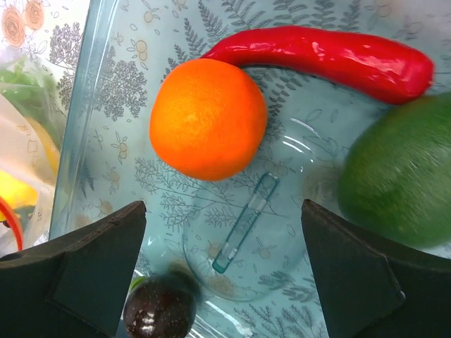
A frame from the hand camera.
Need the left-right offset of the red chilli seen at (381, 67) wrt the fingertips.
Looks like 8.0 centimetres right.
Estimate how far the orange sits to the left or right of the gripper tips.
0.8 centimetres left.
